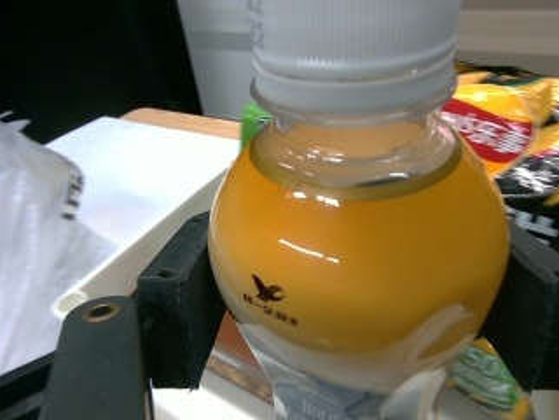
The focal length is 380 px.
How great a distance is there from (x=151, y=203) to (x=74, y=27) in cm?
127.8

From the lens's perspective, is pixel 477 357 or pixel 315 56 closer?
pixel 315 56

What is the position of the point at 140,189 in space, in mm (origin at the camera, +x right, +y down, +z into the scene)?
(-171, -25, 486)

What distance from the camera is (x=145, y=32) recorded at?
4.873 ft

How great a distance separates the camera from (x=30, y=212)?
25.8cm

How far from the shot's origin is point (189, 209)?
1.037 feet

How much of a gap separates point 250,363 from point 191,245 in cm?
15.9

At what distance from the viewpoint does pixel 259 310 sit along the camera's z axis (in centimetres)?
6.4

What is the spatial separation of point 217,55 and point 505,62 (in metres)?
1.093

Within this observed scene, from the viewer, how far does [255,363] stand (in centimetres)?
21.8

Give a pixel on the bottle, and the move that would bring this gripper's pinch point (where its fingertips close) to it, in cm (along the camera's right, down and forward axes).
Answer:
(358,263), offset (-0.7, 0.1, -5.5)

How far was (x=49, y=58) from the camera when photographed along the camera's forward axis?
1.375 m

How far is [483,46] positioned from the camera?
3.861ft

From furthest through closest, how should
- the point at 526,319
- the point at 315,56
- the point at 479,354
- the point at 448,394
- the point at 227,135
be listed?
the point at 227,135, the point at 448,394, the point at 479,354, the point at 526,319, the point at 315,56

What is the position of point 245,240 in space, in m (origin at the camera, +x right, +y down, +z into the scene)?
(-0.006, 0.005, 0.064)

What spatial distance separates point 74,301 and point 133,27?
1503mm

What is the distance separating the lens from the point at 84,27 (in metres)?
1.428

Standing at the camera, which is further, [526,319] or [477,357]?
[477,357]
